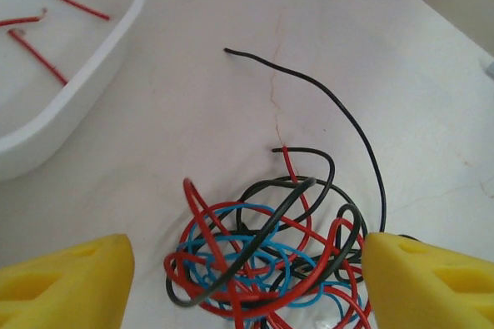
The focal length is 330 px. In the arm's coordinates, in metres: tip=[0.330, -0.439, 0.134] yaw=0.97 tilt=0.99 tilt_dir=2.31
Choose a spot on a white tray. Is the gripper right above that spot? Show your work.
White tray: pixel (29, 137)
Where the gripper would land: (217, 265)
Error right in the picture ≈ -0.079 m
Error up in the picture ≈ 0.048 m
Picture right, in the arm's axes = (cos(yaw), sin(yaw)) = (cos(0.97), sin(0.97)) = (0.565, 0.825)
Picture up, in the arm's axes = (-sin(yaw), cos(yaw)) = (-0.825, 0.565)
Move = error right × picture right + error up × picture up = -0.079 × (0.565, 0.825) + 0.048 × (-0.825, 0.565) = (-0.084, -0.038) m
Goal = tip + move = (0.330, -0.439) + (-0.084, -0.038) = (0.246, -0.477) m
Distance to move = √((-0.084)² + (-0.038)²) = 0.092 m
Lined up (within 0.02 m)? 0.092 ≥ 0.02, so no
